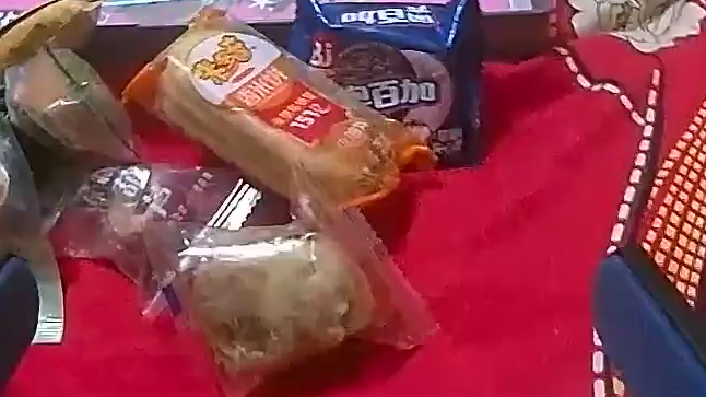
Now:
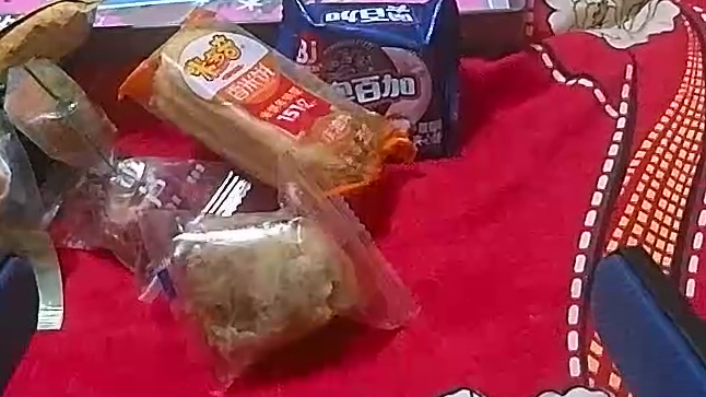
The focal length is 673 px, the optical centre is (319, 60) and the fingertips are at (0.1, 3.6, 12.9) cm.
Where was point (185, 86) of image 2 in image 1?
[192, 90]
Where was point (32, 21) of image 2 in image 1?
[34, 18]
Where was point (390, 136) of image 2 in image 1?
[408, 144]
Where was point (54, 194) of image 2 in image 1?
[54, 200]
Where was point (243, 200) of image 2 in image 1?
[252, 211]
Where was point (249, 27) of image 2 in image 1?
[261, 27]
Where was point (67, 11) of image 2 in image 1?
[70, 8]
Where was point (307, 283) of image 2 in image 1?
[320, 302]
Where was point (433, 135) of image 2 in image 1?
[453, 142]
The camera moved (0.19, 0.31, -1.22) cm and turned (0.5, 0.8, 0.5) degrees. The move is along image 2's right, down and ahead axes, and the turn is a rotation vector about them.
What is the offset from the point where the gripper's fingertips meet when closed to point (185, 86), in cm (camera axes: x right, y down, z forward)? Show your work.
In image 1: (192, 90)
Lens distortion: small
With the camera's turn undone = (192, 90) rotated by (-0.5, -0.8, -0.5) degrees = (182, 97)
Shift in y = 97 - 86 = 11 px
Pixels from centre = 97 - 60 = 37 px
Depth = (focal length · move down - pixels from centre · move ahead) / shift = (673 · 0.31 - 37 · (-1.22)) / 11 = (208.63 - (-45.14)) / 11 = 253.77 / 11 = 23.1 cm
Right of the camera = (x - centre x) · depth / focal length = (185 - 319) · 23.1 / 673 = -4.6 cm
Down from the camera = (y - centre y) · depth / focal length = (86 - 60) · 23.1 / 673 = 0.9 cm
Offset = (right, down, depth) - fingertips = (-4.6, 0.9, 23.1) - (0.1, 3.6, 12.9) = (-4.7, -2.7, 10.2) cm
Is that point where the fingertips would close? no
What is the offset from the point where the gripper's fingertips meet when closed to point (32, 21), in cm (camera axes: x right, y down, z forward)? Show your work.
In image 1: (34, 18)
Lens distortion: too large to triangulate
Depth ≈ 25.2 cm
Right of the camera ≈ -11.5 cm
Down from the camera ≈ -1.6 cm
Offset = (right, down, depth) - fingertips = (-11.5, -1.6, 25.2) - (0.1, 3.6, 12.9) = (-11.6, -5.2, 12.3) cm
Is that point where the fingertips would close? no
